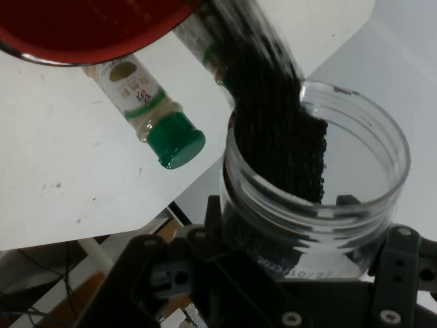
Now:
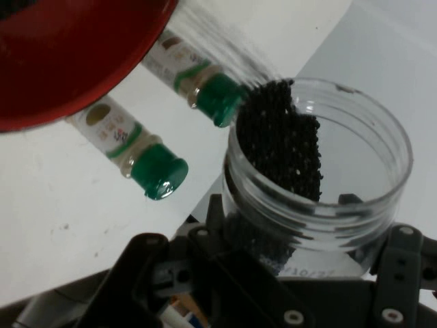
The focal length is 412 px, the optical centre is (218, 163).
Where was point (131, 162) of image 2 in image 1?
[149, 126]
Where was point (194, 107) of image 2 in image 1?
[219, 83]
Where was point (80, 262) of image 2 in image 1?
[63, 226]
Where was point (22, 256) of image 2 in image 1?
[10, 207]
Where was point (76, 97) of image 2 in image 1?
[115, 44]
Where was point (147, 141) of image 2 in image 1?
[168, 108]
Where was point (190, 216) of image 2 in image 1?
[173, 201]
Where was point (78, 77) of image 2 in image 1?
[119, 25]
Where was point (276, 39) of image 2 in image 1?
[295, 38]
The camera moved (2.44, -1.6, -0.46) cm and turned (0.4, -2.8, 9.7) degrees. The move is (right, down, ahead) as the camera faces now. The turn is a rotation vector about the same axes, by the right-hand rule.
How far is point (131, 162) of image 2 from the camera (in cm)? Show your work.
Same point in image 1: (149, 126)
Lens distortion: small
With the camera's turn undone = (149, 126) rotated by (-0.4, 2.8, -9.7) degrees = (165, 140)
Shift in x = 165 − 131 = 34 px
Pixels from centre = 165 − 218 = -53 px
Depth = (focal length × move right − pixels from centre × move ahead) ÷ shift = (412 × 2.44 − (-53) × (-0.46)) ÷ 34 = (1005.28 − 24.38) ÷ 34 = 980.9 ÷ 34 = 28.8 cm
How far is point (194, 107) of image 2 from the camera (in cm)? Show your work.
Same point in image 1: (219, 83)
Lens distortion: small
With the camera's turn undone = (219, 83) rotated by (-0.4, 2.8, -9.7) degrees = (226, 85)
Shift in x = 226 − 194 = 32 px
Pixels from centre = 226 − 218 = 8 px
Depth = (focal length × move right − pixels from centre × move ahead) ÷ shift = (412 × 2.44 − 8 × (-0.46)) ÷ 32 = (1005.28 − (-3.68)) ÷ 32 = 1008.96 ÷ 32 = 31.5 cm
